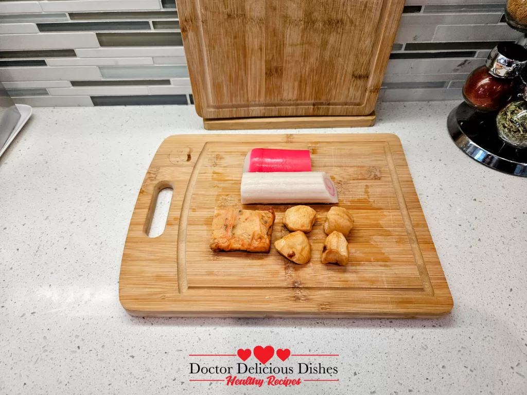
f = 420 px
**Question:** Please work out how wide the cutting board handle hole seen at (x=160, y=211) is.
**Answer:** 2.1 cm

**Question:** Does the red sauce jar seen at (x=487, y=90) measure less than 3 cm from side to side?
Options: Yes | No
**Answer:** No

**Question:** How much length does the fried square fish cake seen at (x=242, y=230) have?
Options: 6.5 cm | 27.9 cm | 57.6 cm | 13.5 cm
**Answer:** 6.5 cm

**Question:** how long the gray glass tile seen at (x=93, y=25) in real life
Options: 15.0 cm | 7.6 cm | 3.9 cm
**Answer:** 15.0 cm

**Question:** The white fish cake log seen at (x=287, y=187) — how long is it?
Options: 6.8 cm | 11.1 cm
**Answer:** 11.1 cm

**Question:** I want to know how far the fried square fish cake seen at (x=242, y=230) is from the camera.
Options: 79.0 cm | 46.1 cm
**Answer:** 46.1 cm

